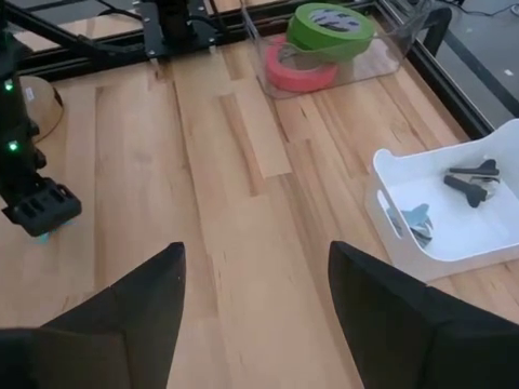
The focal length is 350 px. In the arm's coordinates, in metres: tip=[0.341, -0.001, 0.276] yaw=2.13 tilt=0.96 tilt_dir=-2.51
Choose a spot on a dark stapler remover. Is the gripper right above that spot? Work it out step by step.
Dark stapler remover: pixel (469, 185)
Where the gripper would land: (267, 377)
Offset right in the image ≈ 0.254 m
Offset up in the image ≈ 0.200 m
Image right, in the arm's axes = (cos(yaw), sin(yaw)) = (cos(2.13), sin(2.13)) = (-0.531, 0.848)
Image up, in the arm's axes = (-sin(yaw), cos(yaw)) = (-0.848, -0.531)
Move = offset right × image right + offset up × image up = 0.254 × (-0.531, 0.848) + 0.200 × (-0.848, -0.531) = (-0.304, 0.109) m
New position = tip + move = (0.341, -0.001) + (-0.304, 0.109) = (0.037, 0.108) m
Length of the move = √((-0.304)² + 0.109²) = 0.323 m
Lined up (within 0.02 m)? 0.323 ≥ 0.02, so no
